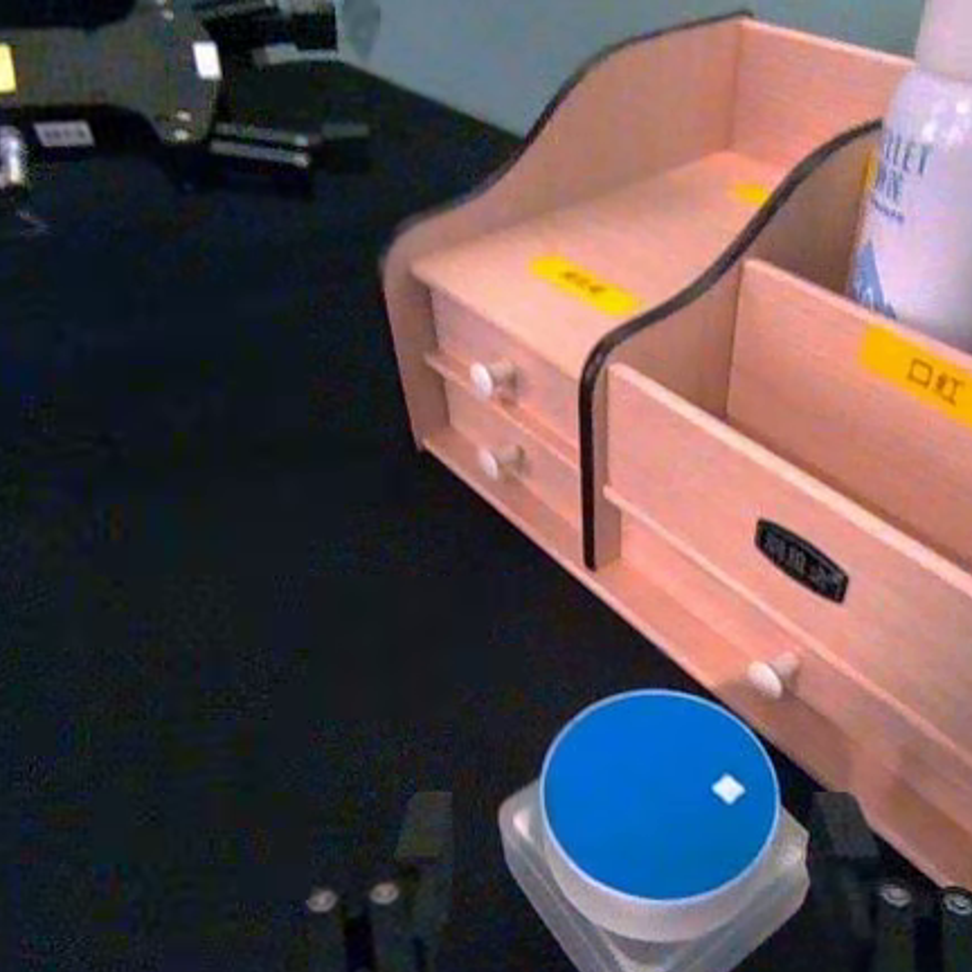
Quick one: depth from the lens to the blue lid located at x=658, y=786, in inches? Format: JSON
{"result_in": 7.8}
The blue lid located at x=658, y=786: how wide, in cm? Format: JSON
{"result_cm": 5.3}
